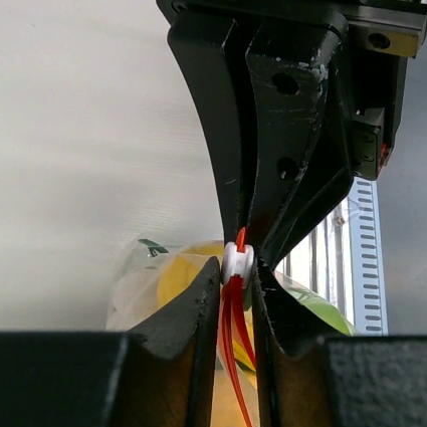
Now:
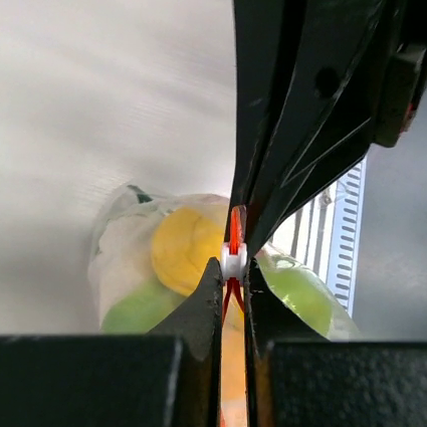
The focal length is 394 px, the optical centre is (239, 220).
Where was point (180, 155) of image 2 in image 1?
[183, 204]
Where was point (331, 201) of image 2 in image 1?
[344, 221]
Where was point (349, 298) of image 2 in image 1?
[381, 318]
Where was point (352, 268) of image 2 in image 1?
[379, 286]
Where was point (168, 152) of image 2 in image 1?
[171, 204]
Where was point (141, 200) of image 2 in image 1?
[154, 252]
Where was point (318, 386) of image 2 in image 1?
on the gripper
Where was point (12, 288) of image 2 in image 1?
hidden
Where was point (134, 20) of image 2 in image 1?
[122, 89]
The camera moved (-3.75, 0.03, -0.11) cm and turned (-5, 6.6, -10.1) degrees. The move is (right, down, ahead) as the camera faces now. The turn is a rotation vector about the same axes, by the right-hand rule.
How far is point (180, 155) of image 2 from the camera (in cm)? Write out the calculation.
Same point in image 1: (183, 204)
Lens distortion: small
With the camera's turn undone = (183, 204) rotated by (5, -6.6, 10.1) degrees = (142, 155)
Shift in x = 142 - 180 = -38 px
Pixels from centre = 142 - 239 = -97 px
Depth = (focal length * move right - pixels from centre * move ahead) / shift = (394 * (-3.75) - (-97) * (-0.11)) / (-38) = (-1477.5 - 10.67) / (-38) = -1488.17 / (-38) = 39.2 cm
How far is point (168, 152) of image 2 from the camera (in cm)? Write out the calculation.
Same point in image 1: (171, 204)
Lens distortion: small
With the camera's turn undone = (171, 204) rotated by (5, -6.6, 10.1) degrees = (130, 152)
Shift in x = 130 - 168 = -38 px
Pixels from centre = 130 - 239 = -109 px
Depth = (focal length * move right - pixels from centre * move ahead) / shift = (394 * (-3.75) - (-109) * (-0.11)) / (-38) = (-1477.5 - 11.99) / (-38) = -1489.49 / (-38) = 39.2 cm
